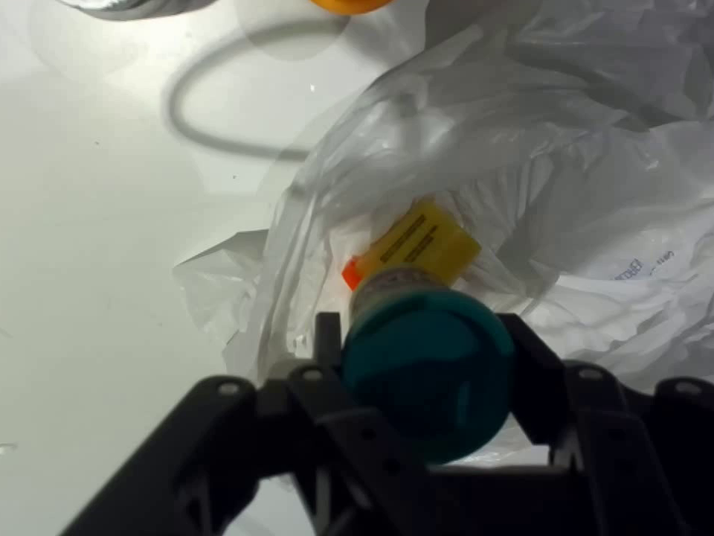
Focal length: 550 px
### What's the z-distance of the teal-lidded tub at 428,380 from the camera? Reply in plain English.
It's roughly 14.7 cm from the lens.

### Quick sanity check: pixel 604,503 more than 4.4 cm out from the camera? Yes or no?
yes

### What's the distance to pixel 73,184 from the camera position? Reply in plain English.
It's roughly 26.5 cm from the lens.

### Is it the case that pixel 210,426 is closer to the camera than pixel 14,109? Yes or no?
yes

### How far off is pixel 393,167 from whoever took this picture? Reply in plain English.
19.9 cm.

